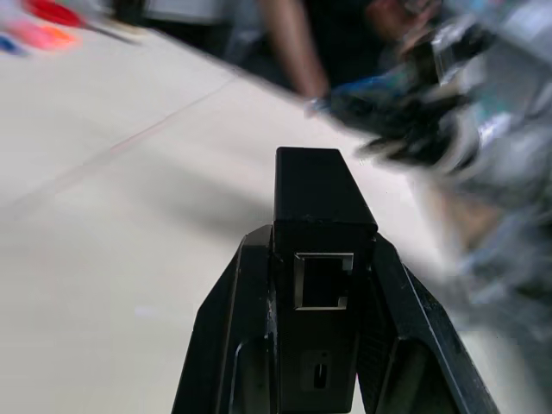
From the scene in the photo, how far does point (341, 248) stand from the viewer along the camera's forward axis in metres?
0.069

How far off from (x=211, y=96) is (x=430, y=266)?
0.379 metres

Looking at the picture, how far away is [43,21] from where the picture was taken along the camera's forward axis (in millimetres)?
461

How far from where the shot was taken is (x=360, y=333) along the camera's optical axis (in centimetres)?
7.5

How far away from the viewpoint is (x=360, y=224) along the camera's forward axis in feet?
0.224

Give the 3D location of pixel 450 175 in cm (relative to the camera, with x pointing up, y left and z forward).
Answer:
(2.7, -14.4, 27.9)

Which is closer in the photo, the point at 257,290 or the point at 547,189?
the point at 257,290

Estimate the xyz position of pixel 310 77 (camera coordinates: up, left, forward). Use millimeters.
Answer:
(314, -81, 812)

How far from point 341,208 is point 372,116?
201 millimetres

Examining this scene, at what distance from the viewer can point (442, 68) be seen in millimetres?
251

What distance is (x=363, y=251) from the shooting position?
0.070 meters

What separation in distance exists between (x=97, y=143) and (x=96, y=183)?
0.060m

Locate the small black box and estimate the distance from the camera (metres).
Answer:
(321, 228), 0.068 metres

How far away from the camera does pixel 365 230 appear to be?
6.9 cm

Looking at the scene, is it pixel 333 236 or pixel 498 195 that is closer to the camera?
pixel 333 236

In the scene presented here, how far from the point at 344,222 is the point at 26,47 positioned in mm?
473

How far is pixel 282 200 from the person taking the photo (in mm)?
78

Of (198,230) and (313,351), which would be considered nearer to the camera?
(313,351)
